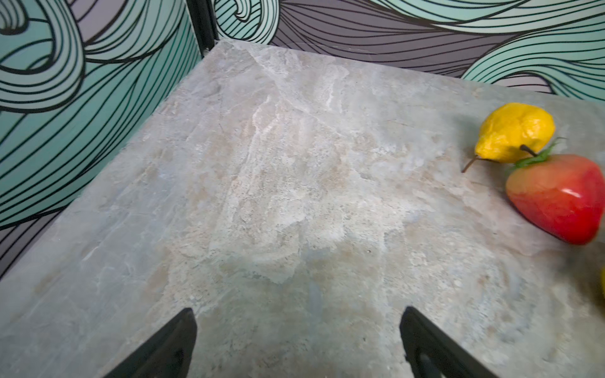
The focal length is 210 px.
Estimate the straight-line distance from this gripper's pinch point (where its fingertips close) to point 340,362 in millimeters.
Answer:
69

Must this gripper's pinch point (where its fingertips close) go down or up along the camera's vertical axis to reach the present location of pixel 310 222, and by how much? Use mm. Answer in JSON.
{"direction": "up", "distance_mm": 28}

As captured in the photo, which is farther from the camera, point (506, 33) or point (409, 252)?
point (506, 33)

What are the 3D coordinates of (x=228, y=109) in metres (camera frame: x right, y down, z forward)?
(-0.087, -0.098, 0.263)

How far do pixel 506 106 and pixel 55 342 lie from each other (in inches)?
16.27

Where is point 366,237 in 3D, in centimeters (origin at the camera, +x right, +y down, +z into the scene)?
(5.9, 3.4, 18.2)

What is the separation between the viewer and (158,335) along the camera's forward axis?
7.4cm

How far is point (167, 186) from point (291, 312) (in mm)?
152

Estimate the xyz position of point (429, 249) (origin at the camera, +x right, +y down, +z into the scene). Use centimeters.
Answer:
(11.2, 4.4, 17.9)

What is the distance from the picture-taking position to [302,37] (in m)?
0.369

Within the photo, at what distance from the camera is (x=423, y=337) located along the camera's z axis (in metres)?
0.077

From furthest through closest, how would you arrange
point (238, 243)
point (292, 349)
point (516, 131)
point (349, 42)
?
point (349, 42)
point (516, 131)
point (238, 243)
point (292, 349)

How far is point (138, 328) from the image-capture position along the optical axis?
13.7 centimetres

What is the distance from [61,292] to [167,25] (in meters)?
0.343

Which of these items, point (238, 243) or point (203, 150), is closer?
point (238, 243)

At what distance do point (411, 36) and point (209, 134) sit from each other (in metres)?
0.343

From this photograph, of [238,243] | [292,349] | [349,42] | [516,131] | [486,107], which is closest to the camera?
[292,349]

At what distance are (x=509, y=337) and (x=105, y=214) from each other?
0.322 meters

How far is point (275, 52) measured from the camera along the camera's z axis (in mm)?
349

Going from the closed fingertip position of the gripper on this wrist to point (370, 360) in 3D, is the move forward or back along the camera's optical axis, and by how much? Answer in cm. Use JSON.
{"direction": "forward", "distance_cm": 4.2}

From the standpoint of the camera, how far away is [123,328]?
5.39 inches

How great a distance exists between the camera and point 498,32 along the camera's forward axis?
315 millimetres

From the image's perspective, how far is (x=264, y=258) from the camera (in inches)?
6.57

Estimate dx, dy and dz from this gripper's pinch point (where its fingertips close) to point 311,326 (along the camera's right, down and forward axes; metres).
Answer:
(0.010, 0.033, 0.050)

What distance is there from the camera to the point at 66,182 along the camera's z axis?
0.737 ft

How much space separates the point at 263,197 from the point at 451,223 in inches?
6.86

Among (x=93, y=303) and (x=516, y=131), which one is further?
(x=516, y=131)
